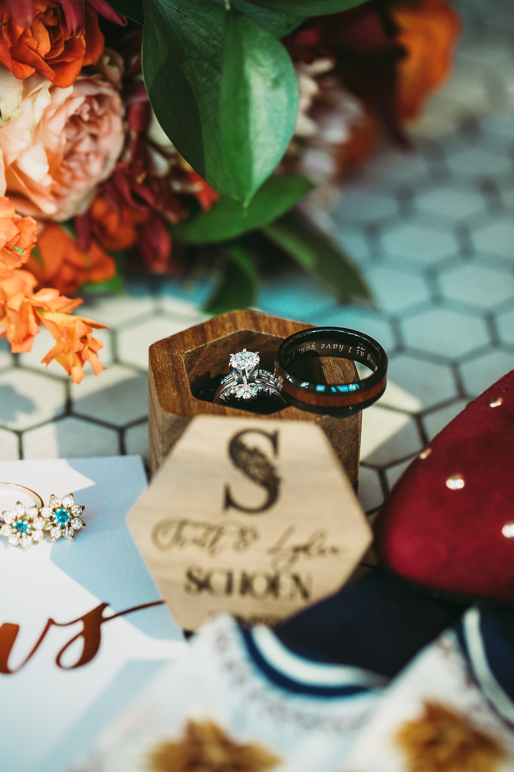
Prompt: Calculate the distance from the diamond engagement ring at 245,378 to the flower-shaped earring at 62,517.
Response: The distance separating the diamond engagement ring at 245,378 and the flower-shaped earring at 62,517 is roughly 5.5 cm.

